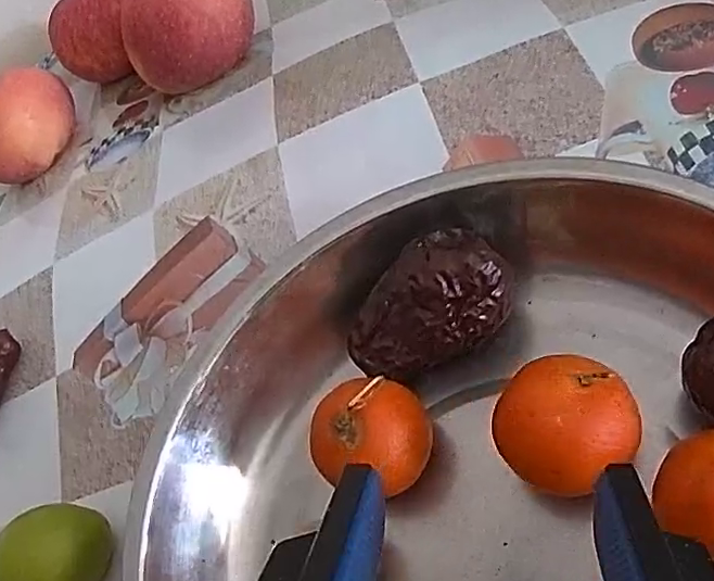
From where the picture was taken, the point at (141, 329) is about 28 cm away.
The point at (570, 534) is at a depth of 18 cm.
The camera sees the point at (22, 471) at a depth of 27 cm.
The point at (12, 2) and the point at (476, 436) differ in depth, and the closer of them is the point at (476, 436).
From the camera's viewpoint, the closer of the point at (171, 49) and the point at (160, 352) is the point at (160, 352).
